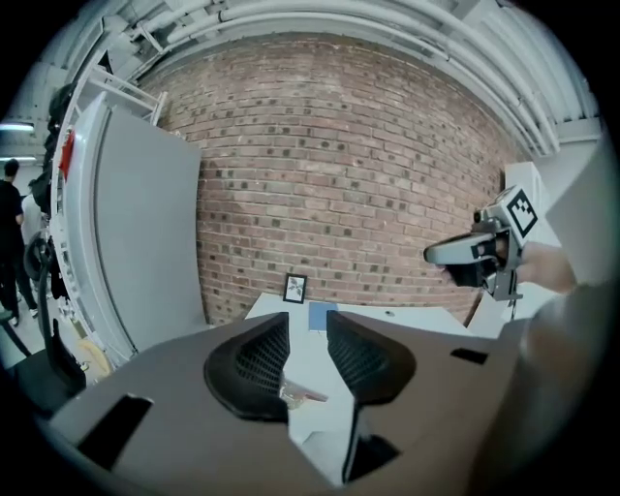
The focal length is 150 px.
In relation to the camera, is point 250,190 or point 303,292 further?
point 303,292

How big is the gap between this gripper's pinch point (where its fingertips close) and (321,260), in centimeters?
64.6

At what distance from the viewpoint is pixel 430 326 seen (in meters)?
0.588

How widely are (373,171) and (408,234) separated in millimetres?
388

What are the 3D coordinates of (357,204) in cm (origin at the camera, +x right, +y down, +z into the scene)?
(24.2, -20.0, 68.9)

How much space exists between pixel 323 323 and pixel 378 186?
0.708 metres

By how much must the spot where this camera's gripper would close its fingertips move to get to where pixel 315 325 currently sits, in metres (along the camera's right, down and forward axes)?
(0.019, 0.299, 0.478)

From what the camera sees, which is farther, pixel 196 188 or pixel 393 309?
pixel 393 309

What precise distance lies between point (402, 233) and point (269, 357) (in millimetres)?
842

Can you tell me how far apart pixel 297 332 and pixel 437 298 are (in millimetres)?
981

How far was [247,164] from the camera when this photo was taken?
65.6 centimetres

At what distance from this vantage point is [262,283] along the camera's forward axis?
2.585 ft

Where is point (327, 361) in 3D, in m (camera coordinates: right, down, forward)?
(0.065, 0.401, 0.421)

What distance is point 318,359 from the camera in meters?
0.427

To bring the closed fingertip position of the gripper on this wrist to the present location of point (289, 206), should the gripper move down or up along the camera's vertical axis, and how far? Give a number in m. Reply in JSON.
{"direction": "up", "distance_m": 0.242}

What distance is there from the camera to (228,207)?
70.3 centimetres

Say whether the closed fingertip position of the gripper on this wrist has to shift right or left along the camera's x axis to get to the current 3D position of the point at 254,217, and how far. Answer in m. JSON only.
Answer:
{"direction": "left", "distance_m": 0.287}

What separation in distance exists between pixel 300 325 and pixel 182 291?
61.9 centimetres

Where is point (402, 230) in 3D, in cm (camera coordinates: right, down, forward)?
(50.4, -8.2, 70.9)

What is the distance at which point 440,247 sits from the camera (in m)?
0.169

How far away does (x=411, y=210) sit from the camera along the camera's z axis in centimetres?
68.6

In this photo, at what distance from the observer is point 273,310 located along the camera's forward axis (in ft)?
2.173

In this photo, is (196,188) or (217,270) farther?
(217,270)

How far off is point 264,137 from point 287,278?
0.746 m

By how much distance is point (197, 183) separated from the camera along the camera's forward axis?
609 millimetres
